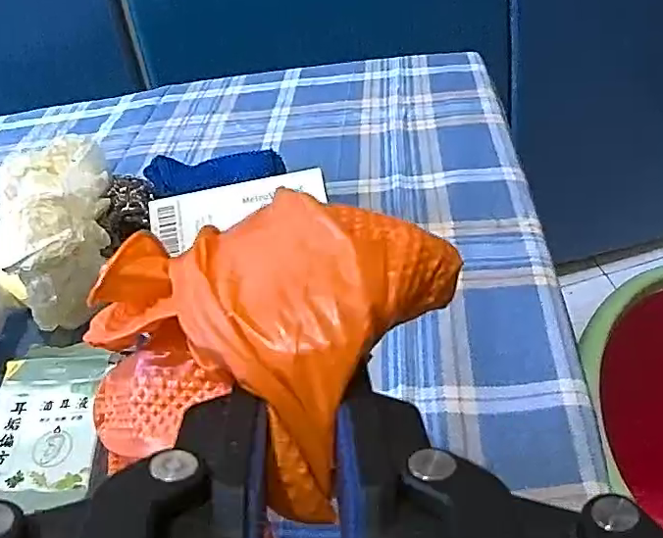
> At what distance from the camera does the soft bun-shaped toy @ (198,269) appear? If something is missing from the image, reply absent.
absent
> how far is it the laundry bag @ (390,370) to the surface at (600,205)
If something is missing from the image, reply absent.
absent
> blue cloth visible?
Yes.
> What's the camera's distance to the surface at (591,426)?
8 in.
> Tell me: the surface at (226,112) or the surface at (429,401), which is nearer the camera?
The surface at (429,401).
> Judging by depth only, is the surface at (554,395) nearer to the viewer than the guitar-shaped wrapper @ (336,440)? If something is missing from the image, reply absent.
absent
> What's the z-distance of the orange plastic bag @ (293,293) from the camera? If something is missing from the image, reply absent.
4 in.
